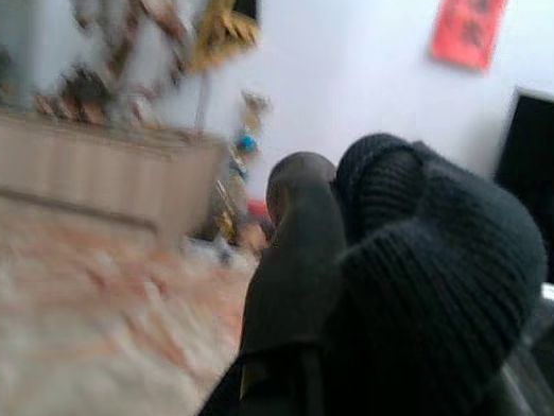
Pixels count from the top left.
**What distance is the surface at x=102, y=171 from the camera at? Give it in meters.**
0.898

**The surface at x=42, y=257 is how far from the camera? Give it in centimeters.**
61.2

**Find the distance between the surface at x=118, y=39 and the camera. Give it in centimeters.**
114.0

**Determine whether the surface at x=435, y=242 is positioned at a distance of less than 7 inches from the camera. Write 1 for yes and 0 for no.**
1

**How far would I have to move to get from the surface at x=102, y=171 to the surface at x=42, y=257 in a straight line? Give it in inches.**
12.7

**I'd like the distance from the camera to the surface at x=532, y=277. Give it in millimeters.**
68

